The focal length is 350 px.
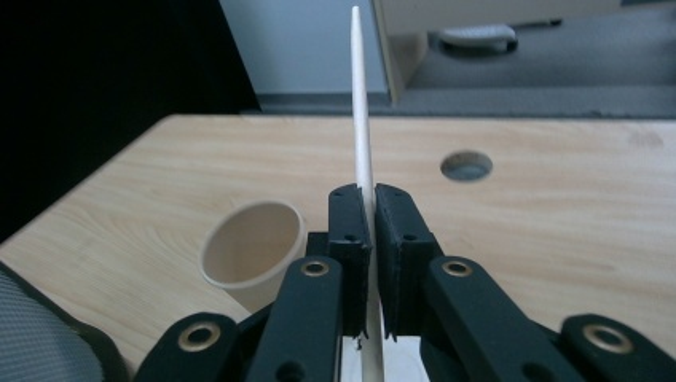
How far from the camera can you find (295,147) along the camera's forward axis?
0.462 m

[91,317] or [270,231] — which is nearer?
[270,231]

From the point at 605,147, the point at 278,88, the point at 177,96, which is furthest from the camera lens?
the point at 278,88

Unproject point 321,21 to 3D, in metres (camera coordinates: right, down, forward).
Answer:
(-0.069, -0.737, 1.503)

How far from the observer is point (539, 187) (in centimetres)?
30.9

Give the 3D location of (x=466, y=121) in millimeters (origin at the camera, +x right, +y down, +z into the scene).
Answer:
(152, -81, 408)

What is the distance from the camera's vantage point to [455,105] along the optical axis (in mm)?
1511

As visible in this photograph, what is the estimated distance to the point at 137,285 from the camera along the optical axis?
0.347 metres

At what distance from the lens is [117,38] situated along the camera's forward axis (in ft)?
4.435

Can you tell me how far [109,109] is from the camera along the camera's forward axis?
1.374 meters

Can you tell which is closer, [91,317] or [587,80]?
[91,317]

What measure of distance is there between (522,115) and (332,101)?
0.879 m

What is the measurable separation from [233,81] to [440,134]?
1.481 metres

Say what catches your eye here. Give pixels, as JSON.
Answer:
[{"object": "chopstick", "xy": [361, 120]}]

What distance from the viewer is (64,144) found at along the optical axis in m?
1.262

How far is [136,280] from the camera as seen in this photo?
352 millimetres

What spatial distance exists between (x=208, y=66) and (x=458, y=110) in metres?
1.131

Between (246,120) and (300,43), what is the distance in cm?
120.6
